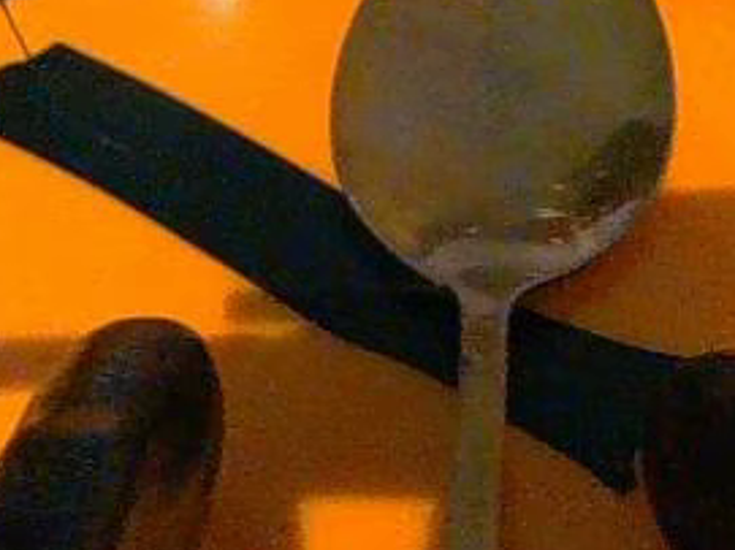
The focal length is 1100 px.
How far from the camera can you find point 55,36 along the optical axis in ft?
0.462

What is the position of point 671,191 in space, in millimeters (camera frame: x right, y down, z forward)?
(34, -9, 125)

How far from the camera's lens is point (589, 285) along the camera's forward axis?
0.122 meters

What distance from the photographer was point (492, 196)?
120 mm

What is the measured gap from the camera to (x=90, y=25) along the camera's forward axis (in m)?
0.142

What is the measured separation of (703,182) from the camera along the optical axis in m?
0.125

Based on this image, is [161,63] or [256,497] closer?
[256,497]

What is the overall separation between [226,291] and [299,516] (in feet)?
0.093

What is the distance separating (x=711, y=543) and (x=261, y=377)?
1.93 inches

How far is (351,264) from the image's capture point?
0.124m

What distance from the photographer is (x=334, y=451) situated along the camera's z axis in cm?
11.3

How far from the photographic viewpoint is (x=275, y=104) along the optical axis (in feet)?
0.446

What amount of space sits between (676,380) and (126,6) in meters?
0.087

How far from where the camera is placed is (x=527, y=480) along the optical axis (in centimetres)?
10.9

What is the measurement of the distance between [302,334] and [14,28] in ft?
0.190

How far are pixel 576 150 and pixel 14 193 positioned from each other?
65mm

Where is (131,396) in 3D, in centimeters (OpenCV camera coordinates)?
(-1.8, 0.9, 8.4)

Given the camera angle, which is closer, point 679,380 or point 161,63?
point 679,380

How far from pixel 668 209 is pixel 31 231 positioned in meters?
0.073

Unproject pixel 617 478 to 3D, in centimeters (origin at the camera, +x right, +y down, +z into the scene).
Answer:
(2.5, 2.0, 10.9)
